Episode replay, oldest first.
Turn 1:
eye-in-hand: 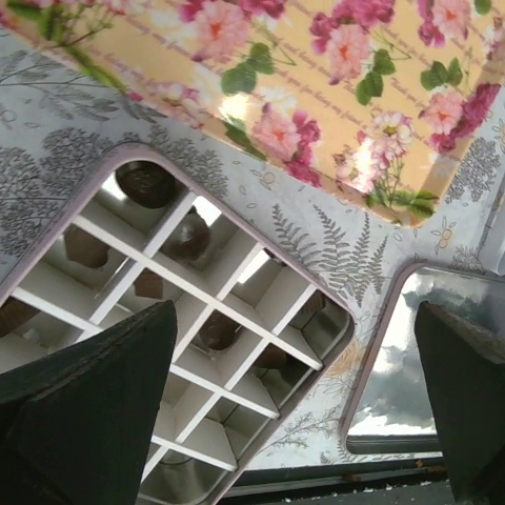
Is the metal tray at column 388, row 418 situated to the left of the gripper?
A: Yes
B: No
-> B: No
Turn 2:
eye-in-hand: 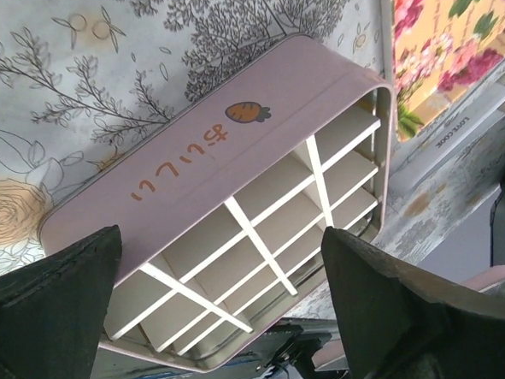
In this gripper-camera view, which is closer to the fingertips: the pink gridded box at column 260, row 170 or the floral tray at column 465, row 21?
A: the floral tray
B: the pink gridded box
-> B: the pink gridded box
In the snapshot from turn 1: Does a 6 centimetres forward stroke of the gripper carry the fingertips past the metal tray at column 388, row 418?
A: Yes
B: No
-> B: No
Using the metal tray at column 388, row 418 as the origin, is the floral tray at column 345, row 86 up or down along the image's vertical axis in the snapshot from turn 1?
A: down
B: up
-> B: up
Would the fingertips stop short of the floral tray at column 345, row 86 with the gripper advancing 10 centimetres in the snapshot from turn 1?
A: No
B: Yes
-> B: Yes
